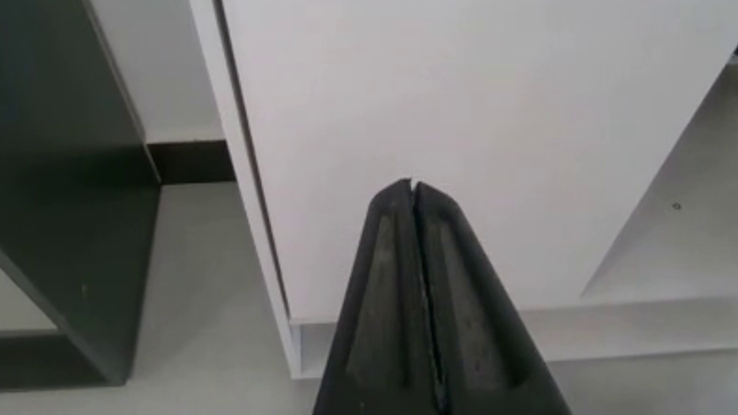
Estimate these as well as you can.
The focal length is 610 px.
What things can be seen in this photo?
White cabinet, dark furniture panel, grey floor, wall, black gripper fingers
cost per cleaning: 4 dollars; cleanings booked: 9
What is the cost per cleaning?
The cost per cleaning is 4 dollars.
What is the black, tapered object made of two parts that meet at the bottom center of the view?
It is the gripper, with its two fingers closed together.
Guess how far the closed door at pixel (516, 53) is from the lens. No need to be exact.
296mm
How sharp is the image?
It is a little soft and grainy, with few fine details visible.
